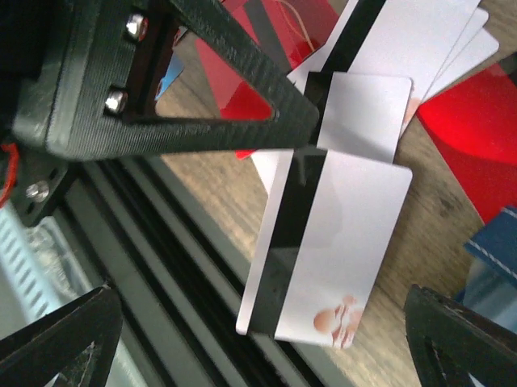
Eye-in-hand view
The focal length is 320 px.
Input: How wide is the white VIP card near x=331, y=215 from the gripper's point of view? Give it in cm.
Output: 5.4
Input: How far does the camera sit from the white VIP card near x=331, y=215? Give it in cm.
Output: 12.9
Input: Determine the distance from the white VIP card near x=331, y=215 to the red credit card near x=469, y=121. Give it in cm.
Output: 7.1
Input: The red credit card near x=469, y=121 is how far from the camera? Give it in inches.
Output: 5.2
